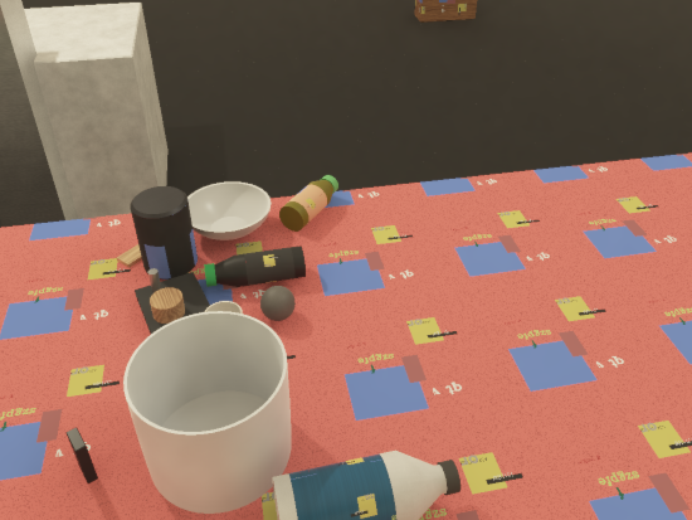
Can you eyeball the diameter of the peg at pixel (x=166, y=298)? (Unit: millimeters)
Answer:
40
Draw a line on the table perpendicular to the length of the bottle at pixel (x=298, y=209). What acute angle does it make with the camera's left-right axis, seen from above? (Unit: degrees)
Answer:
30
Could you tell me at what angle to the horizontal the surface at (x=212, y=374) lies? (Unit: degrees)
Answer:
89
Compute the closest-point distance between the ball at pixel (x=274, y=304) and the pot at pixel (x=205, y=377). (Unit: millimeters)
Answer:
104
